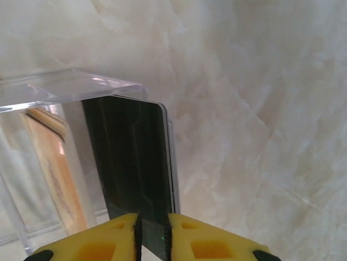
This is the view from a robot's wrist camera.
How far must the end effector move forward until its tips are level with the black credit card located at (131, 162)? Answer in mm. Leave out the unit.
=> 29
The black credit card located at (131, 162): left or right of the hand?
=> left
